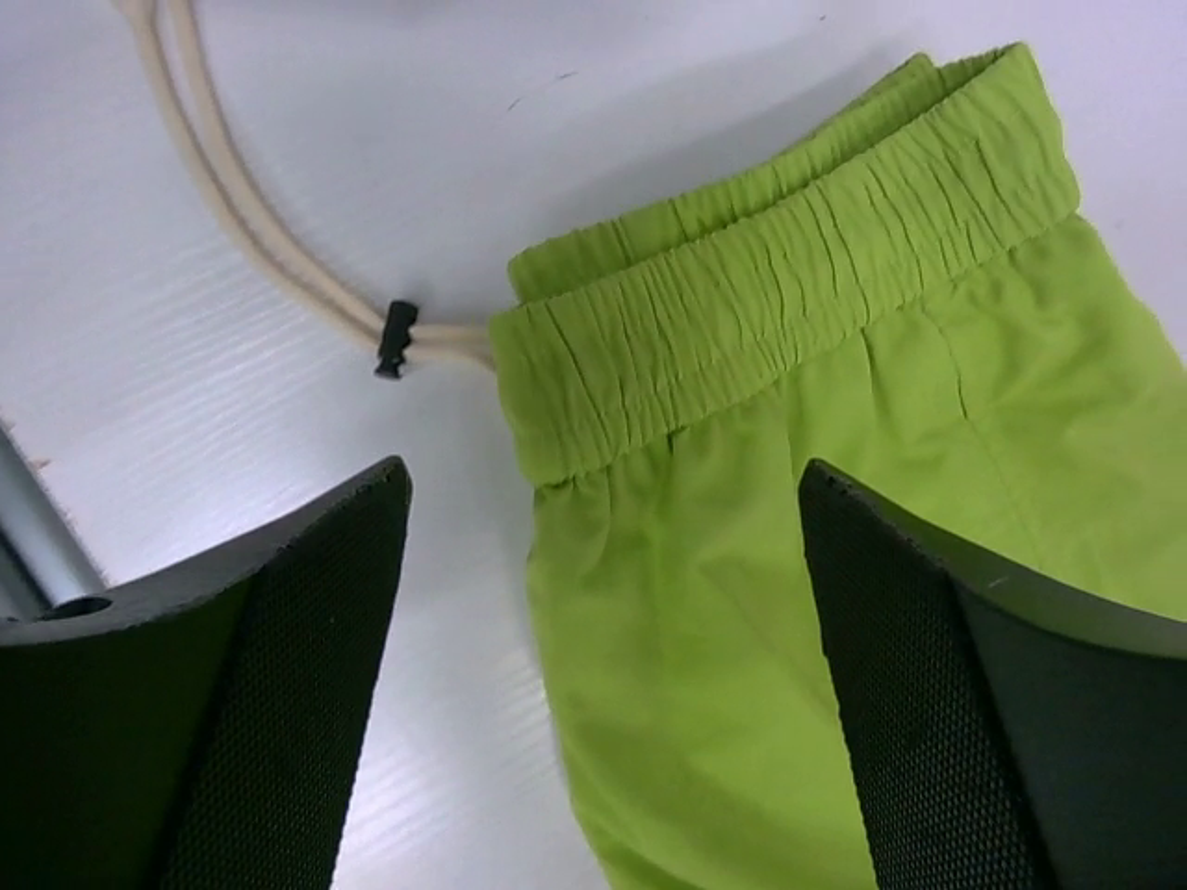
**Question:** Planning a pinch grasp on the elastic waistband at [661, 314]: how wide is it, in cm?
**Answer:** 6.7 cm

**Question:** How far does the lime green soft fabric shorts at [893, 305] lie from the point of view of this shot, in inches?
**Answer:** 9.6 in

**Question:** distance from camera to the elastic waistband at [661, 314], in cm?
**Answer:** 22.3 cm

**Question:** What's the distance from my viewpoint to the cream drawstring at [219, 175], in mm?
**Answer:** 233 mm

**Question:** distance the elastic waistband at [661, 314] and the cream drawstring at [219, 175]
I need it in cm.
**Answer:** 14.9 cm

